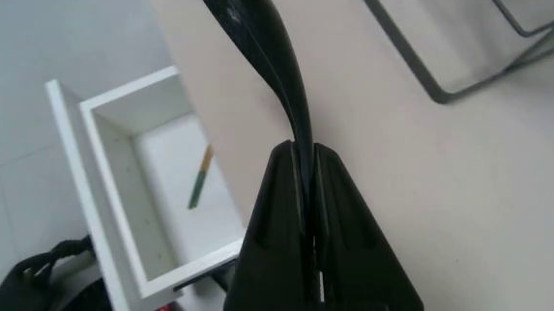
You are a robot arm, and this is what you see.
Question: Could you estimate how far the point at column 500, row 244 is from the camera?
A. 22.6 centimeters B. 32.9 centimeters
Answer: A

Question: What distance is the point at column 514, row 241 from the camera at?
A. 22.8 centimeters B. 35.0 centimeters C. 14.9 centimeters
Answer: A

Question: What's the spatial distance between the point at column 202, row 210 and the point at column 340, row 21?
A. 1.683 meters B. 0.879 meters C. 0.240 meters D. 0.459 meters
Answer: D

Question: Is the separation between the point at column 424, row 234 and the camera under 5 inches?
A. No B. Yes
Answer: A

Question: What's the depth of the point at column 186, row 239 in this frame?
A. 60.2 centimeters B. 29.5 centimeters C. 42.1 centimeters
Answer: A

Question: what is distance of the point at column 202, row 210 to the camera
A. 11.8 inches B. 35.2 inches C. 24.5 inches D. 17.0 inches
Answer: C

